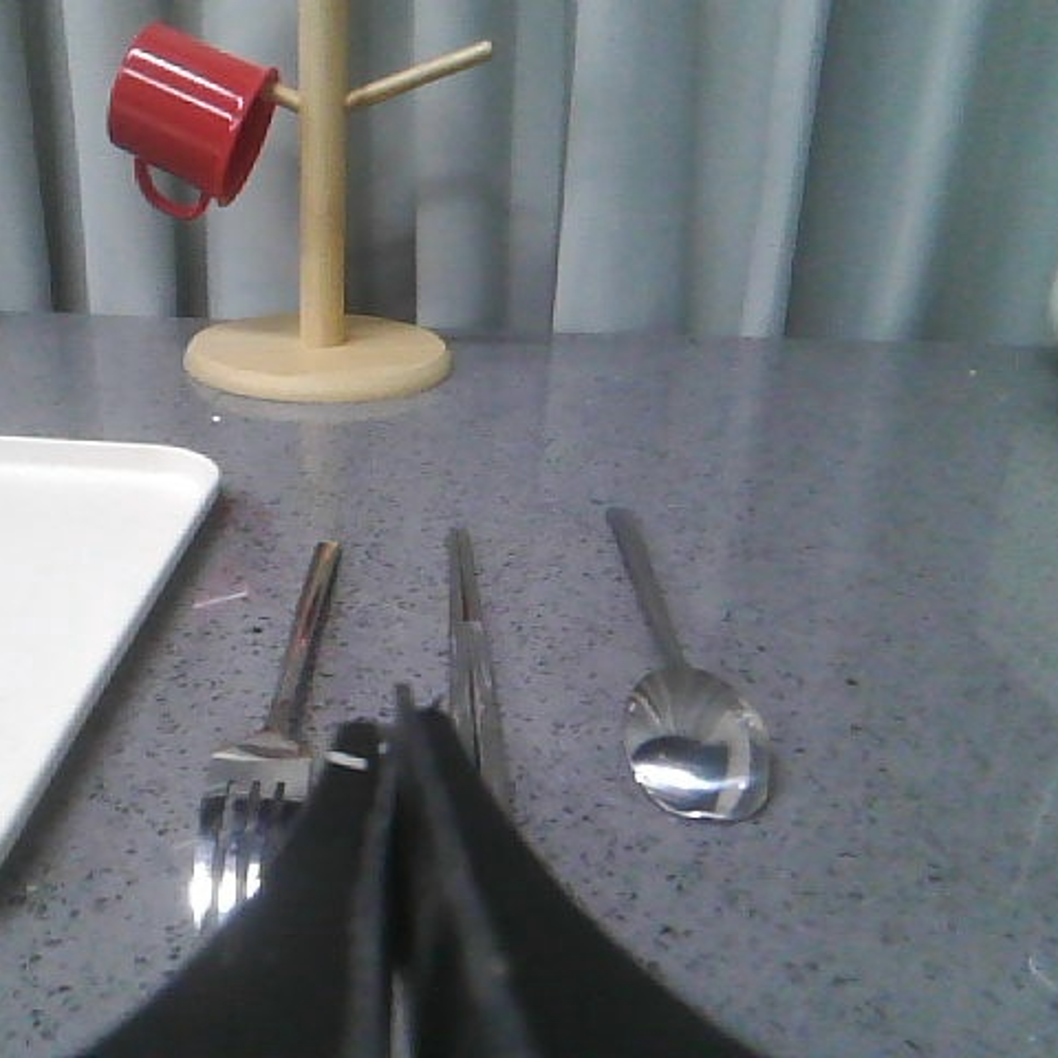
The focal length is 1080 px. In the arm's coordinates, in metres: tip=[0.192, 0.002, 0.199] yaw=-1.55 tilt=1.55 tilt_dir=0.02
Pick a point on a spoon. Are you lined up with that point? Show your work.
Spoon: pixel (684, 706)
Going straight down, the gripper lands: below the picture
Gap right in the picture ≈ 0.078 m
Gap up in the picture ≈ 0.161 m
Picture right, in the arm's axes = (cos(yaw), sin(yaw)) = (cos(-1.55), sin(-1.55)) = (0.021, -1.000)
Picture up, in the arm's axes = (-sin(yaw), cos(yaw)) = (1.000, 0.021)
Move = gap right * picture right + gap up * picture up = 0.078 * (0.021, -1.000) + 0.161 * (1.000, 0.021) = (0.163, -0.075) m
Goal = tip + move = (0.192, 0.002) + (0.163, -0.075) = (0.355, -0.073) m
Length of the move = sqrt(0.163^2 + (-0.075)^2) = 0.179 m
Lined up (within 0.02 m)? 0.179 >= 0.02, so no
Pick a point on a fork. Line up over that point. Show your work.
Fork: pixel (272, 739)
Going straight down, the gripper lands: below the picture
Gap right in the picture ≈ -0.033 m
Gap up in the picture ≈ 0.136 m
Picture right, in the arm's axes = (cos(yaw), sin(yaw)) = (cos(-1.55), sin(-1.55)) = (0.021, -1.000)
Picture up, in the arm's axes = (-sin(yaw), cos(yaw)) = (1.000, 0.021)
Move = gap right * picture right + gap up * picture up = -0.033 * (0.021, -1.000) + 0.136 * (1.000, 0.021) = (0.135, 0.036) m
Goal = tip + move = (0.192, 0.002) + (0.135, 0.036) = (0.327, 0.038) m
Length of the move = sqrt(0.135^2 + 0.036^2) = 0.140 m
Lined up to begin with (within 0.02 m)? 0.140 >= 0.02, so no
